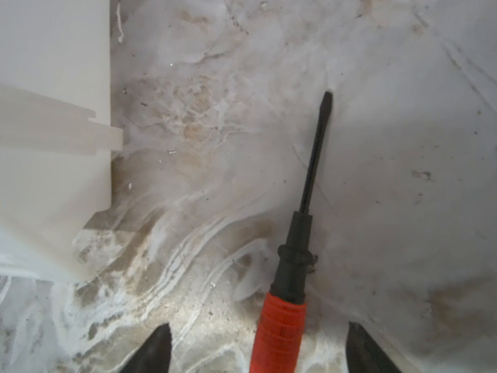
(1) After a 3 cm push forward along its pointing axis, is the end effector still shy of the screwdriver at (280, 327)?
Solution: Nope.
